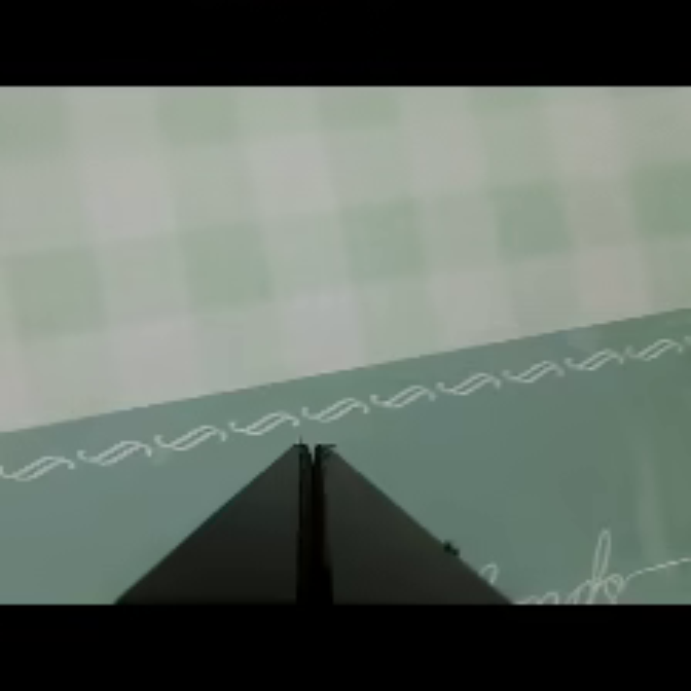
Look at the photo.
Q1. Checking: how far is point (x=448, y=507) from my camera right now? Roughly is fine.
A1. Roughly 38cm from the viewpoint.

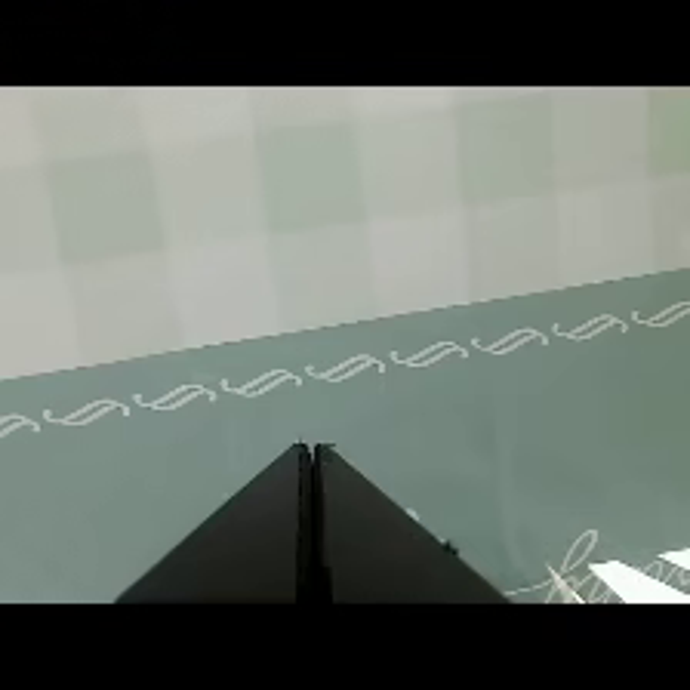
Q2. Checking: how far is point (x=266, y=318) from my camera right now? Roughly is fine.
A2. Roughly 30cm from the viewpoint.

